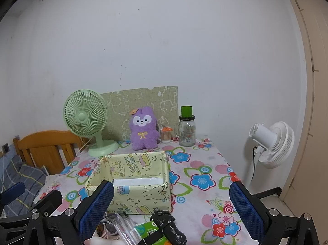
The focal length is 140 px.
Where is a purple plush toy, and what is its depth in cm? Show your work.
Position in the image: (144, 128)
Endpoints: (130, 129), (156, 127)
Size in pixels = sqrt((156 - 130)**2 + (129 - 127)**2) = 26 px
Real size ~ 12.8 cm
Depth = focal length * real size / size in pixels = 140 * 12.8 / 26 = 68.9 cm
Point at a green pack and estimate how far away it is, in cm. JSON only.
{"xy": [155, 237], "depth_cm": 21.0}
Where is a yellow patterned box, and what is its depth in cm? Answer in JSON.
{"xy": [131, 181], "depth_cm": 41.4}
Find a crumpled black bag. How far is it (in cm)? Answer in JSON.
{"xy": [170, 228], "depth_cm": 23.4}
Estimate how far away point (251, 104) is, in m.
0.737
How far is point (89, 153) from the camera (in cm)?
62.1
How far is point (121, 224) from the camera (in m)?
0.228
